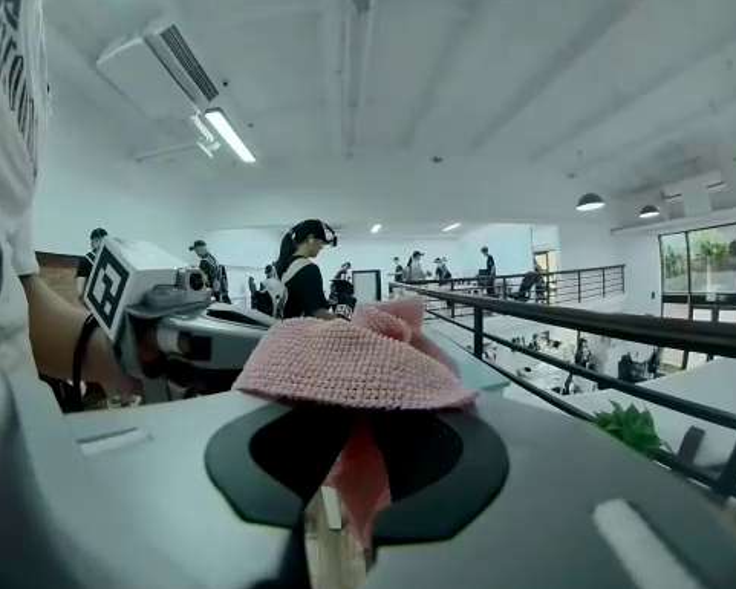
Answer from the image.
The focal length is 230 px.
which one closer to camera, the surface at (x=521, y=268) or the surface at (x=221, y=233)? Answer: The surface at (x=221, y=233)
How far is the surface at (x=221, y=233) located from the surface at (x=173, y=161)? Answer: 1.78 metres
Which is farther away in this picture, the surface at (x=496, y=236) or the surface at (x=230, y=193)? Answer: The surface at (x=496, y=236)
